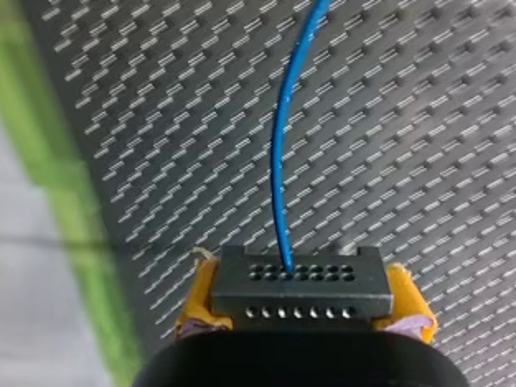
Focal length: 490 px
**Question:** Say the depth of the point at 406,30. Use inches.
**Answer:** Depth: 11.2 in.

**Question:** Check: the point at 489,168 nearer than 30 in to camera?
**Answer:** Yes

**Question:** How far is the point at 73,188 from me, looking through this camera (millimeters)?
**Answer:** 401 mm from the camera.

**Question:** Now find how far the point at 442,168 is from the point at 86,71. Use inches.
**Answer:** The distance is about 9.7 in.

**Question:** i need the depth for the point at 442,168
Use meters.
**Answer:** The camera is 0.327 m from the point at 442,168.

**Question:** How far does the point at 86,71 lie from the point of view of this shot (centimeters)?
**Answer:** Its depth is about 34.1 cm.

